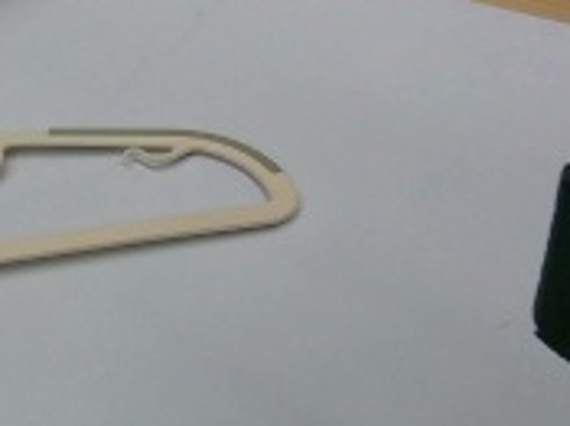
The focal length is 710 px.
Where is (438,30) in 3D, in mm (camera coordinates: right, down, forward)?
(86, -106, 424)

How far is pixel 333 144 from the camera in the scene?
350mm

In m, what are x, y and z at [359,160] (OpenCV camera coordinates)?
(0.033, -0.025, 0.342)

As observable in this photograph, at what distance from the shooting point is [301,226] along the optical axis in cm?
31.1

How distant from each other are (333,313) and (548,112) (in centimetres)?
16.5

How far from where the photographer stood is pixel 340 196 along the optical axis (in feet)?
1.065

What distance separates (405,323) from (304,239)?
0.178 ft

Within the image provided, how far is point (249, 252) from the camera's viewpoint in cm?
29.9

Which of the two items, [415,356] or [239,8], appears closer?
[415,356]

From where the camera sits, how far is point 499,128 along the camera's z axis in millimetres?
359

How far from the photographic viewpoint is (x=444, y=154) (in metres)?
0.346

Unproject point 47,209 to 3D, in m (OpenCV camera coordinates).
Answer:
(-0.109, -0.001, 0.314)

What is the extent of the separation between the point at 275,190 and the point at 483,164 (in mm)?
96

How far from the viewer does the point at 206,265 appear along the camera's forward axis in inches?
11.55

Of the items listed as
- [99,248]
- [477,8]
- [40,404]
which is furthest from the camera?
[477,8]

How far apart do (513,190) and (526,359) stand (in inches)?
3.42

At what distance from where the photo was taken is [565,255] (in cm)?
9.5

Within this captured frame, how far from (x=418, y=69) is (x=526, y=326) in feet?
0.544

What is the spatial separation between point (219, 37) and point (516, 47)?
0.163 metres

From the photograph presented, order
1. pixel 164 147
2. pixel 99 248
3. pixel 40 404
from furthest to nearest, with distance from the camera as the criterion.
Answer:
pixel 164 147 > pixel 99 248 > pixel 40 404

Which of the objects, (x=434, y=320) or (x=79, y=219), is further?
(x=79, y=219)

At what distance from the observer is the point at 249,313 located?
0.908 ft

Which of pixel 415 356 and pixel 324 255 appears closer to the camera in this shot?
pixel 415 356
